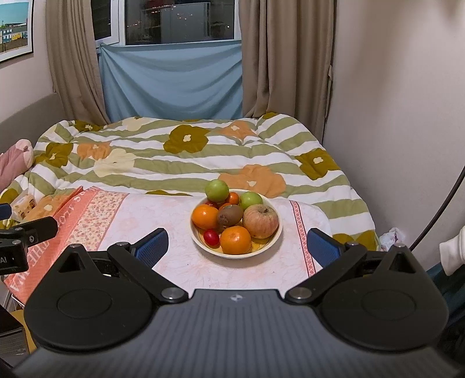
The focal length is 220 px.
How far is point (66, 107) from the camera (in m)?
1.302
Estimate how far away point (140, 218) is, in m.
0.480
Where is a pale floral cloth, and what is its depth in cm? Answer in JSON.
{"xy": [180, 262], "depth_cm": 39.2}
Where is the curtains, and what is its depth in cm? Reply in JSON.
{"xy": [279, 58], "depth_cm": 117.5}
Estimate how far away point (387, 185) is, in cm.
84.2
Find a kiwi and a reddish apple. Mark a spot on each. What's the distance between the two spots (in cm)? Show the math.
Kiwi: pixel (230, 216), depth ≈ 40.8 cm
Reddish apple: pixel (261, 221), depth ≈ 40.2 cm
Offset in the image plane ≈ 5.8 cm
Depth offset = 40.8 - 40.2 = 0.6 cm
Straight-line distance = √(offset in the image plane² + depth offset²) = √(5.8² + 0.6²) = 5.8 cm
